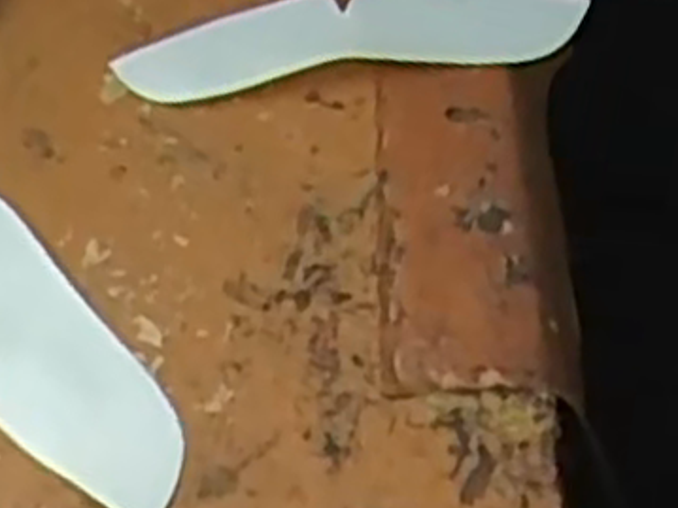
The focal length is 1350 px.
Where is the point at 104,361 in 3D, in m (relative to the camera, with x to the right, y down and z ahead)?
(-0.086, 0.039, 0.496)

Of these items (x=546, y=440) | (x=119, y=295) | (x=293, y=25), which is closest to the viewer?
(x=546, y=440)

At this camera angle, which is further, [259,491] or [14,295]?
[14,295]

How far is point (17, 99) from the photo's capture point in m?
0.590

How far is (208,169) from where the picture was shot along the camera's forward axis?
54.5 cm

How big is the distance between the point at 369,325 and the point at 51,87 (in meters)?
0.195

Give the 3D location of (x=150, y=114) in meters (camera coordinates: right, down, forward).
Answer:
(-0.080, -0.059, 0.570)

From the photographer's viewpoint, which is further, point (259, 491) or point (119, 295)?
point (119, 295)

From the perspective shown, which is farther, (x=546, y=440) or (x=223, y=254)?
(x=223, y=254)

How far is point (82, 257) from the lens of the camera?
52.8 centimetres

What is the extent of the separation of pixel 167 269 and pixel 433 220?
10.4 centimetres

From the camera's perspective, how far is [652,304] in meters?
1.191

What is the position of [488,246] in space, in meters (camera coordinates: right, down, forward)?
(0.056, -0.003, 0.506)

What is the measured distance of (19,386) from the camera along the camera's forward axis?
49.3cm

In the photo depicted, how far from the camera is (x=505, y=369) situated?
0.472 metres

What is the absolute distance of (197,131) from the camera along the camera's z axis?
56.1 cm

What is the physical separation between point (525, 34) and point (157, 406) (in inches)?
8.98

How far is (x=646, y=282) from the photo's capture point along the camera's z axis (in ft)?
3.921

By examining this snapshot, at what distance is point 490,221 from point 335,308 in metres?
0.068

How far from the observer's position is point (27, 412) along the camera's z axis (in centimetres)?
48.6

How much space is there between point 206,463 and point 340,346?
6.4 cm

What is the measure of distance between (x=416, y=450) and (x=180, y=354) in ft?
0.310

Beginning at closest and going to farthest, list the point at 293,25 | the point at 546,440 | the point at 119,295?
the point at 546,440 → the point at 119,295 → the point at 293,25
